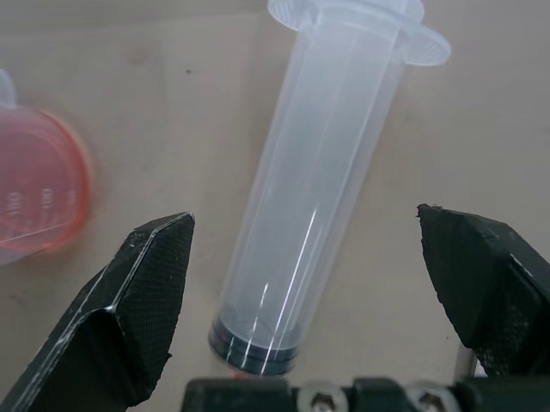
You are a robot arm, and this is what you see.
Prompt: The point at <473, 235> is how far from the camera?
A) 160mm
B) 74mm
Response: B)

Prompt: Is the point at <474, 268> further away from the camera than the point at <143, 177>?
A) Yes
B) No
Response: B)

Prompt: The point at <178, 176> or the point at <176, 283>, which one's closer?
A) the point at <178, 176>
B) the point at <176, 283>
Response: B)

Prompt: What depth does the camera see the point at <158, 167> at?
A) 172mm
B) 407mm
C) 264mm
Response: A)

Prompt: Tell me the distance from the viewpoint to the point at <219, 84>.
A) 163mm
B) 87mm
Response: A)

